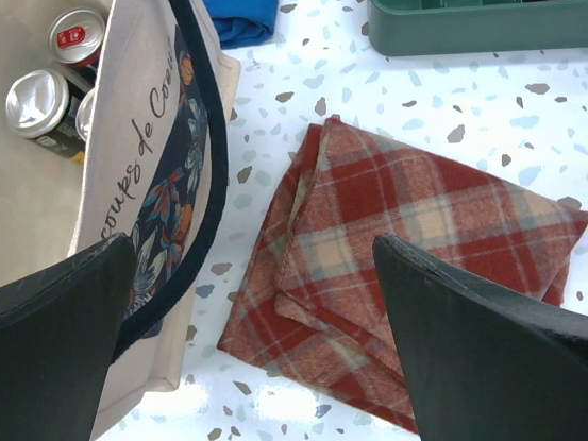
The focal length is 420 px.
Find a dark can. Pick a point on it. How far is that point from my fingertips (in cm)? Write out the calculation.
Where the fingertips would meet: pixel (252, 243), depth ≈ 14.9 cm
Dark can: pixel (43, 101), depth ≈ 30.8 cm
Ahead = object depth - fingertip depth = 30.8 - 14.9 = 15.9 cm
Right of the fingertips ≈ -15.7 cm
Down from the fingertips ≈ -8.6 cm
Distance = √(ahead² + right² + down²) = √(15.9² + (-15.7)² + (-8.6)²) = 23.9 cm
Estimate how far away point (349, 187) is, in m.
0.358
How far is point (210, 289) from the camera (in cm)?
40.6
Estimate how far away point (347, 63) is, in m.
0.437
